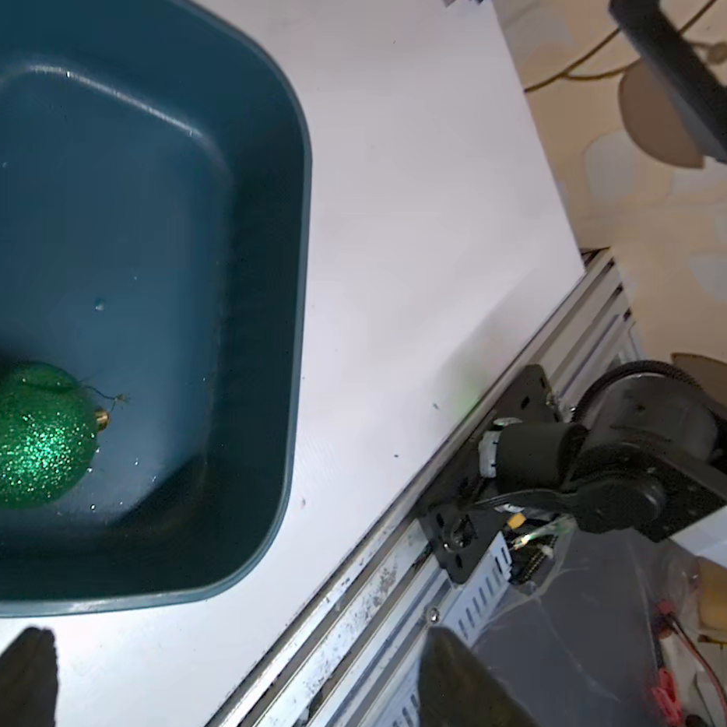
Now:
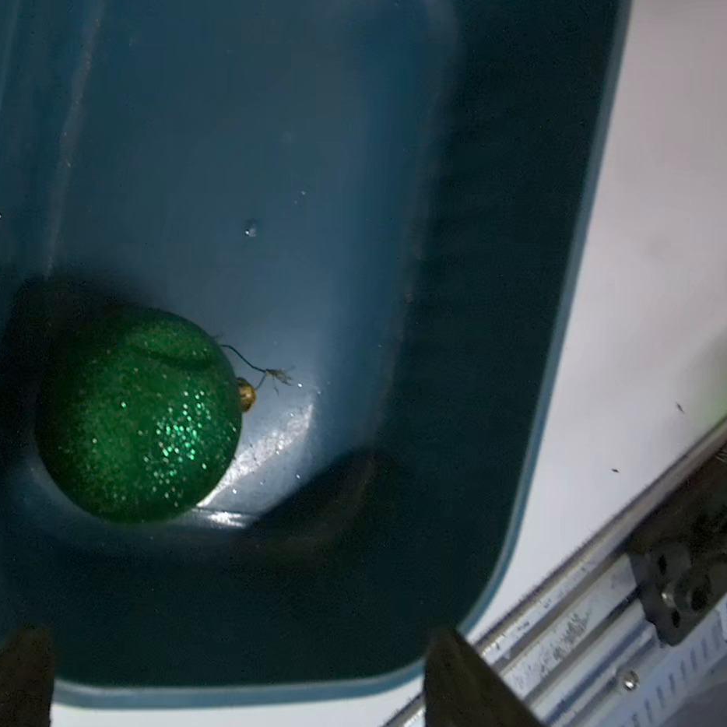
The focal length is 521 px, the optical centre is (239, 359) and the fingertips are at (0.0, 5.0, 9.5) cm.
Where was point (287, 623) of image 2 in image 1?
[145, 572]
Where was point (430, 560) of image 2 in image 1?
[242, 517]
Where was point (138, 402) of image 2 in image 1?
[19, 415]
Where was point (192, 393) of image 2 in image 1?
[57, 406]
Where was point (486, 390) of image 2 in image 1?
[265, 394]
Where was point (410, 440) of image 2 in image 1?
[228, 442]
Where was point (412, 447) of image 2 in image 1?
[229, 447]
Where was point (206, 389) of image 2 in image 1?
[66, 404]
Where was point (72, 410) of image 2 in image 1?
out of view
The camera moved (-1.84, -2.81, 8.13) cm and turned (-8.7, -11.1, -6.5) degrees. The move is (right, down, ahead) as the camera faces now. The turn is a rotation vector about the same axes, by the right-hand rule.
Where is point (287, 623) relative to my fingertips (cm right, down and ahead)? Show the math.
Same point in image 1: (145, 572)
Lens distortion: small
Corrected for the turn = (145, 572) rotated by (8.7, 11.1, 6.5) degrees = (231, 476)
Parallax in y = 476 - 623 = -147 px
Pixels from centre = 476 - 359 = 117 px
Depth = (focal length * move down - pixels from centre * move ahead) / parallax = (521 * (-2.81) - 117 * 8.13) / (-147) = (-1464.01 - 951.21) / (-147) = -2415.22 / (-147) = 16.4 cm
Right of the camera ≈ 1.5 cm
Down from the camera ≈ 7.8 cm
Offset = (right, down, depth) - fingertips = (1.5, 7.8, 16.4) - (0.0, 5.0, 9.5) = (1.5, 2.8, 6.9) cm
If I closed now, would that point be between the fingertips? no
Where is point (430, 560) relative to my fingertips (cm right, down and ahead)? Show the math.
Same point in image 1: (242, 517)
Lens distortion: small
Corrected for the turn = (242, 517) rotated by (8.7, 11.1, 6.5) degrees = (329, 441)
Parallax in y = 441 - 560 = -119 px
Pixels from centre = 441 - 359 = 82 px
Depth = (focal length * move down - pixels from centre * move ahead) / parallax = (521 * (-2.81) - 82 * 8.13) / (-119) = (-1464.01 - 666.66) / (-119) = -2130.67 / (-119) = 17.9 cm
Right of the camera ≈ 6.5 cm
Down from the camera ≈ 6.5 cm
Offset = (right, down, depth) - fingertips = (6.5, 6.5, 17.9) - (0.0, 5.0, 9.5) = (6.5, 1.5, 8.4) cm
If I closed now, would that point be between the fingertips? no
